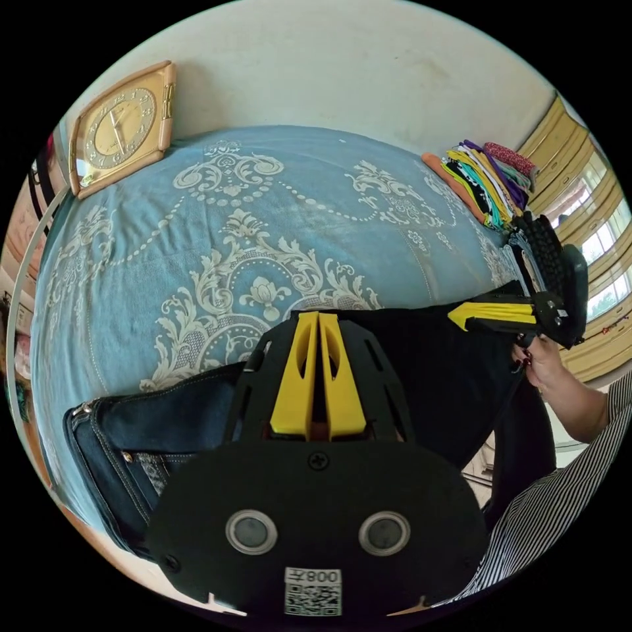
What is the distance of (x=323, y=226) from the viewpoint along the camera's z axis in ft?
0.90

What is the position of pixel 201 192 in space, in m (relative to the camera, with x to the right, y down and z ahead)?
(-0.213, -0.235, 0.247)

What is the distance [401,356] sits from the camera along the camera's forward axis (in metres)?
0.21

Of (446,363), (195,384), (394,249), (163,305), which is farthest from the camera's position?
(394,249)

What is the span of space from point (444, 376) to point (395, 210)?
0.34 m

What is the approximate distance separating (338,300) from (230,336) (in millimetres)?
138

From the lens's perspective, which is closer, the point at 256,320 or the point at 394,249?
the point at 256,320

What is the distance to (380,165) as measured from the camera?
1.359 feet

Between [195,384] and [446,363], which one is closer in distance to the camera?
[195,384]

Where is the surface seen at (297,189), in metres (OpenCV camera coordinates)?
(-0.040, -0.245, 0.292)

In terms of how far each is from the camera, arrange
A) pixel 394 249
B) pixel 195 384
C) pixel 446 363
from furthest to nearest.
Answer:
pixel 394 249, pixel 446 363, pixel 195 384

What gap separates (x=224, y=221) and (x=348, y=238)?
0.20m

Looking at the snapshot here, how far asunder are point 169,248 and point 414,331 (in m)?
0.36

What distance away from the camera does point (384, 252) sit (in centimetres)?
28.6

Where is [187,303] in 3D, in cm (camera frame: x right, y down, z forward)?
(-15.9, -2.3, 19.1)

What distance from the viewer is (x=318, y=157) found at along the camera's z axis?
1.150 ft

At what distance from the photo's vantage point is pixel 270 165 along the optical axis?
0.30 m

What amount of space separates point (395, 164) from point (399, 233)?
0.40 metres

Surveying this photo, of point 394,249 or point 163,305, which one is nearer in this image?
point 163,305

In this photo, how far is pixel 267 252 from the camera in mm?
235

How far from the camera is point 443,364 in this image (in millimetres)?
228

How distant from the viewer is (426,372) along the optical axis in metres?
0.22

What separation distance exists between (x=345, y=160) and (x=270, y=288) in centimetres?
42.7
